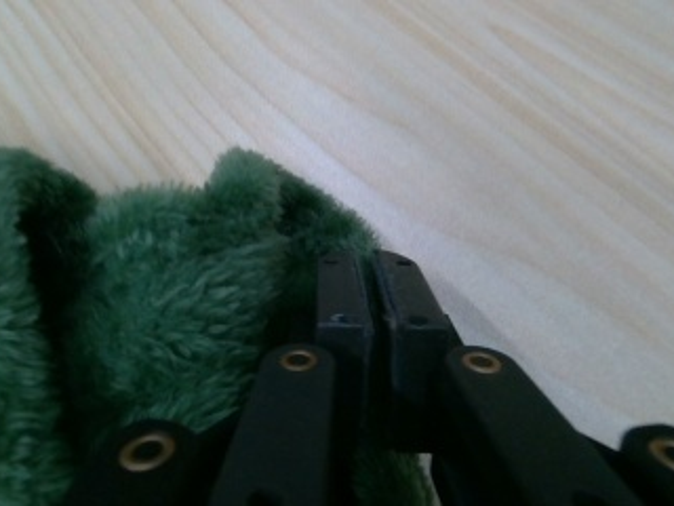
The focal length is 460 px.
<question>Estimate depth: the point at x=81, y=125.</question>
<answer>about 14.3 cm</answer>
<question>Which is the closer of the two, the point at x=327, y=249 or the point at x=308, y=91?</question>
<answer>the point at x=327, y=249</answer>
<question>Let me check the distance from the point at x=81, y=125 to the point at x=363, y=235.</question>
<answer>about 9.9 cm</answer>
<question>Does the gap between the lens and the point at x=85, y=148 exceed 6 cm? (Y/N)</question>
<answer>Y</answer>
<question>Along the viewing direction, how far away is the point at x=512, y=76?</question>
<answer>about 14.6 cm</answer>
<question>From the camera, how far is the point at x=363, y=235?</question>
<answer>about 11.9 cm</answer>
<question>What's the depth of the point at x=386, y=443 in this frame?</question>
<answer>about 7.9 cm</answer>
